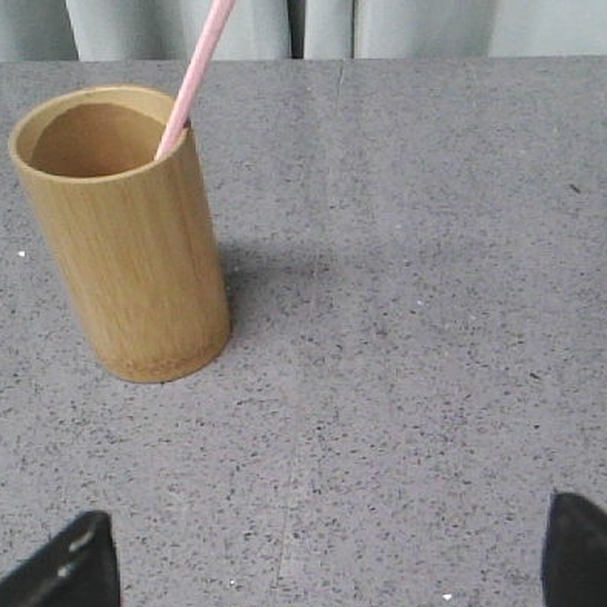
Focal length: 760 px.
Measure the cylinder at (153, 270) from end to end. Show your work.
True size ≈ 14.9 cm
Opposite edges: (79, 89), (194, 370)
Apparent size = √((194 - 79)² + (370 - 89)²) = 304 px
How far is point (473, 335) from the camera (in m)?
0.421
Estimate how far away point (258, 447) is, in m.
0.374
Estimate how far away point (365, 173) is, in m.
0.535
